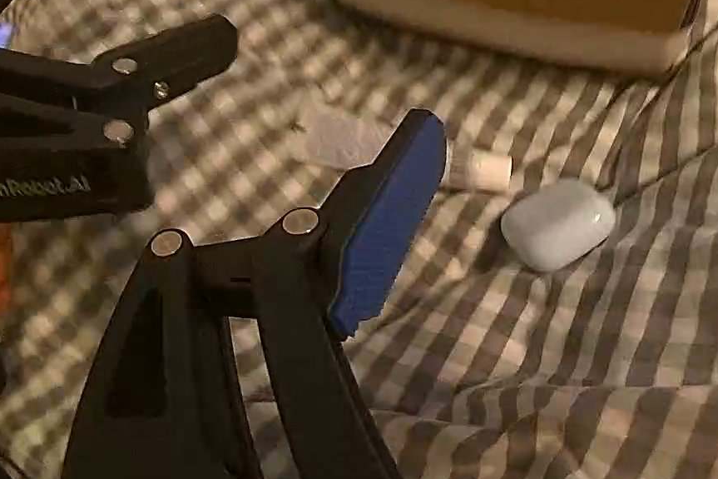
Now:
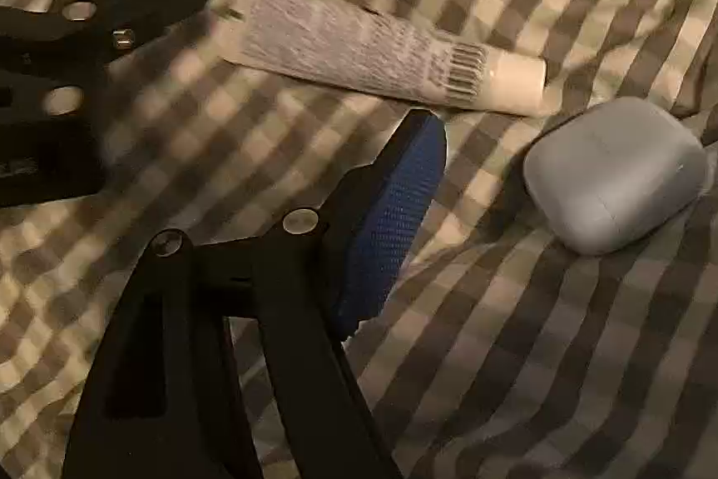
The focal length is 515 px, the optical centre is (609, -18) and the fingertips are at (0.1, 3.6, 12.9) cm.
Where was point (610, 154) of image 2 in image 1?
[556, 212]
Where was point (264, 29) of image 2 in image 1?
[324, 139]
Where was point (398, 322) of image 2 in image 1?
[425, 323]
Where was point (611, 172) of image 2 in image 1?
[556, 221]
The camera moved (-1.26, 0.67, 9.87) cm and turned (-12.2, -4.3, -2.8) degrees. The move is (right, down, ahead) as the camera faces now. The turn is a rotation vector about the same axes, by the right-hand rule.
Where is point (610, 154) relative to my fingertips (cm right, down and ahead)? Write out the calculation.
Same point in image 1: (556, 212)
Lens distortion: too large to triangulate
Depth ≈ 13.7 cm
Right of the camera ≈ 0.0 cm
Down from the camera ≈ 4.8 cm
From the fingertips = (right, down, depth) - fingertips = (0.0, 4.8, 13.7) - (0.1, 3.6, 12.9) = (-0.1, 1.2, 0.8) cm
If I closed now, would that point be between the fingertips? maybe
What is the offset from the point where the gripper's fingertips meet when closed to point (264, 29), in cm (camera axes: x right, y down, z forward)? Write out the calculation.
Same point in image 1: (324, 139)
Lens distortion: large, but it mostly cancels out here
With the camera's turn undone = (324, 139) rotated by (12.2, 4.3, 2.8) degrees = (378, 9)
Shift in x = 378 - 264 = 114 px
Pixels from centre = 378 - 609 = -231 px
Depth = (focal length * move right - pixels from centre * move ahead) / shift = (515 * (-1.26) - (-231) * 9.87) / 114 = (-648.9 - (-2279.97)) / 114 = 1631.07 / 114 = 14.3 cm
Right of the camera ≈ -11.5 cm
Down from the camera ≈ 1.6 cm
From the fingertips = (right, down, depth) - fingertips = (-11.5, 1.6, 14.3) - (0.1, 3.6, 12.9) = (-11.6, -2.0, 1.4) cm
If I closed now, would that point be between the fingertips? no
